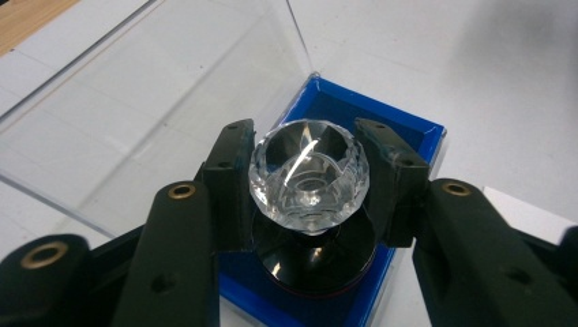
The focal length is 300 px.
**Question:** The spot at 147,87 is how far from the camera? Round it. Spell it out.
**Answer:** Twenty centimetres.

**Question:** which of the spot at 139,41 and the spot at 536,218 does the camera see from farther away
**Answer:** The spot at 139,41.

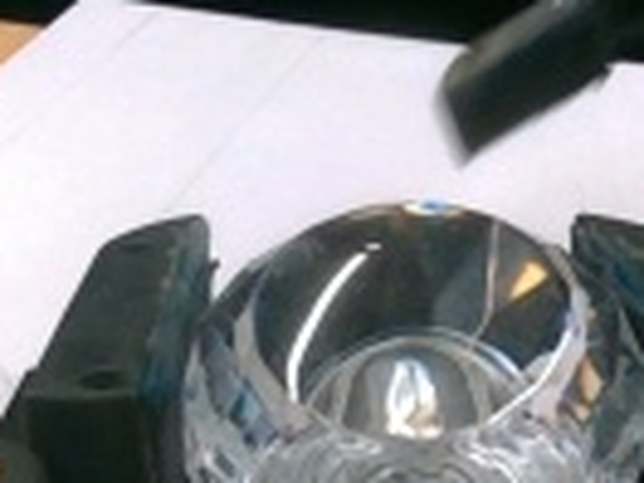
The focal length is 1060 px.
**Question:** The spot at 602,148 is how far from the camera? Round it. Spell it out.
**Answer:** Forty-six centimetres.

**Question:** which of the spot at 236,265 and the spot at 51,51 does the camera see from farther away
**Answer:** The spot at 51,51.

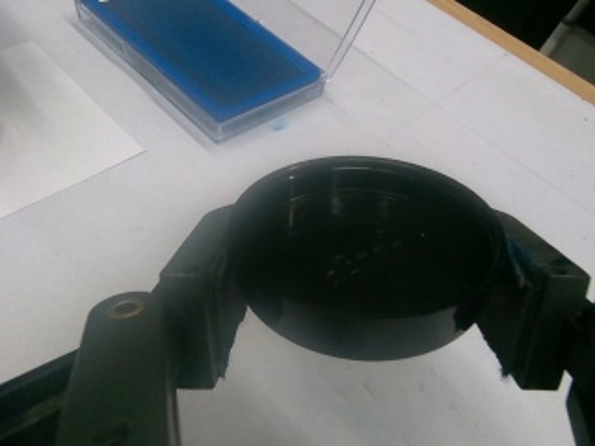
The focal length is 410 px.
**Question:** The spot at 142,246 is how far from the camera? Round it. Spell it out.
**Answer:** Eighteen centimetres.

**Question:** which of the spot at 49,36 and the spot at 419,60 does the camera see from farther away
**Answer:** The spot at 419,60.

